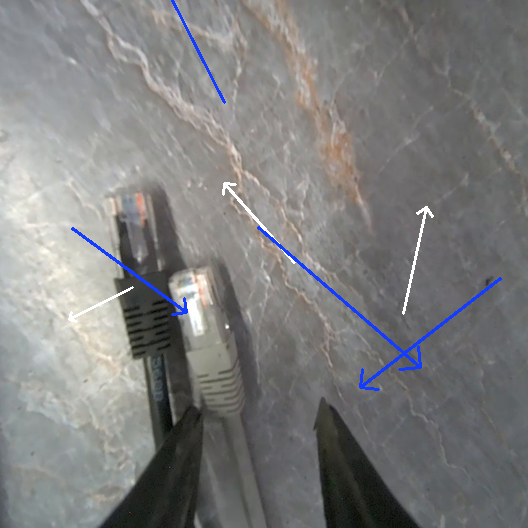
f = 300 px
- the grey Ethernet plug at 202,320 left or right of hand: left
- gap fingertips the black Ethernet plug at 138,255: 61 millimeters
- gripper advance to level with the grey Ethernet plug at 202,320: 7 millimeters
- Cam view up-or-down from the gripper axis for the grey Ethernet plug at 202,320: up
